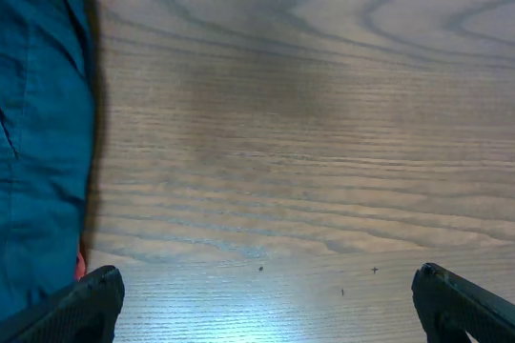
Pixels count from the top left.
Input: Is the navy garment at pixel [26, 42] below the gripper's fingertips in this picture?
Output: no
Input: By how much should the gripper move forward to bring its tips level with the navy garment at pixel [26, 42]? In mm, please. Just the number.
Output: 180
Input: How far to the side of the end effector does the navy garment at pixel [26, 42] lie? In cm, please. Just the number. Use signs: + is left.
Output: 18.3
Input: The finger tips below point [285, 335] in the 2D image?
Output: no
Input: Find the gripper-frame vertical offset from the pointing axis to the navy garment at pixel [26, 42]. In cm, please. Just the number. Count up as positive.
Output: 5.8
